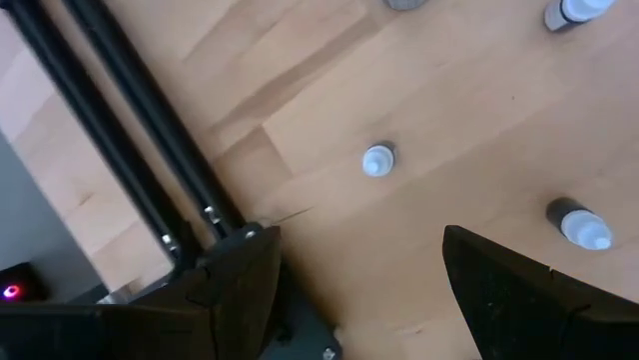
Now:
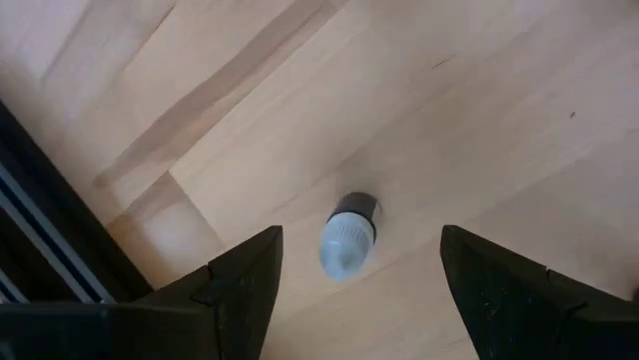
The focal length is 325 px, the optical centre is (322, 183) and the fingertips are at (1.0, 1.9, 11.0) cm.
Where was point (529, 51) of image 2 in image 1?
[491, 60]
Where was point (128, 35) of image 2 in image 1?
[248, 34]
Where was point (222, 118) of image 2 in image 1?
[301, 91]
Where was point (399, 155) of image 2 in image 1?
[412, 118]
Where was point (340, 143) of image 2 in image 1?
[376, 109]
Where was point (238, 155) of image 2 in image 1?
[309, 115]
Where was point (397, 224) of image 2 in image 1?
[408, 160]
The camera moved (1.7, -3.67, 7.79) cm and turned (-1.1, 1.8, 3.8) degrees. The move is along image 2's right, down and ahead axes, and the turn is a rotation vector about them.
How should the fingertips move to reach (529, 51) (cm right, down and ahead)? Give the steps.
Same point in image 1: (491, 60)
Lens distortion: small
Corrected for the turn = (491, 60) rotated by (1.1, -1.8, -3.8) degrees = (471, 44)
Shift in x = 471 − 529 = -58 px
Pixels from centre = 471 − 322 = 149 px
Depth = (focal length × move right − pixels from centre × move ahead) / shift = (325 × 1.7 − 149 × 7.79) / (-58) = (552.5 − 1160.71) / (-58) = -608.21 / (-58) = 10.5 cm
Right of the camera = (x − centre x) × depth / focal length = (529 − 322) × 10.5 / 325 = 6.7 cm
Down from the camera = (y − centre y) × depth / focal length = (51 − 183) × 10.5 / 325 = -4.3 cm
From the fingertips = (right, down, depth) − fingertips = (6.7, -4.3, 10.5) − (1.0, 1.9, 11.0) = (5.7, -6.2, -0.5) cm
Would the fingertips close on that exact spot? no
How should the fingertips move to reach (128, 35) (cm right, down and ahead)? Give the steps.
Same point in image 1: (248, 34)
Lens distortion: small
Corrected for the turn = (248, 34) rotated by (1.1, -1.8, -3.8) degrees = (226, 31)
Shift in x = 226 − 128 = 98 px
Pixels from centre = 226 − 322 = -96 px
Depth = (focal length × move right − pixels from centre × move ahead) / shift = (325 × 1.7 − (-96) × 7.79) / 98 = (552.5 − (-747.84)) / 98 = 1300.34 / 98 = 13.3 cm
Right of the camera ≈ -8.1 cm
Down from the camera ≈ -6.1 cm
From the fingertips = (right, down, depth) − fingertips = (-8.1, -6.1, 13.3) − (1.0, 1.9, 11.0) = (-9.1, -8.0, 2.3) cm
Would the fingertips close on that exact spot? no
